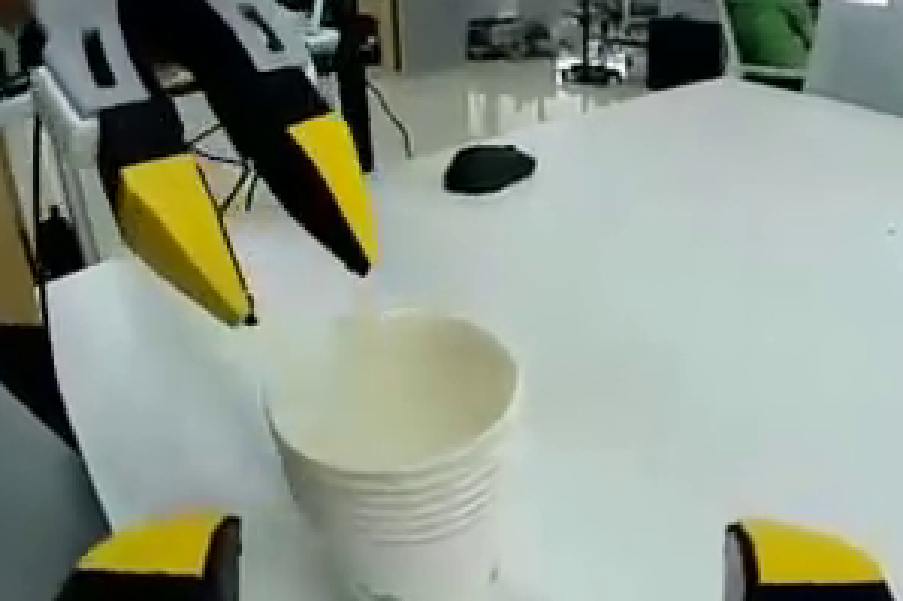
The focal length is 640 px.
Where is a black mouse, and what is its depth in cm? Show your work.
Position in the image: (484, 170)
Edge pixels: (445, 167), (536, 167)
Span in the image = 536 - 445 = 91 px
Real span ~ 9.3 cm
Distance from the camera = focal length * real span / span in the image = 640 * 9.3 / 91 = 65.4 cm
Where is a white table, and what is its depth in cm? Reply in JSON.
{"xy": [901, 321], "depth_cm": 38.4}
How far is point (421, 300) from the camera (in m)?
0.44
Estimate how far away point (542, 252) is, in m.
0.50
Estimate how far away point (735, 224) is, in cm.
54.4
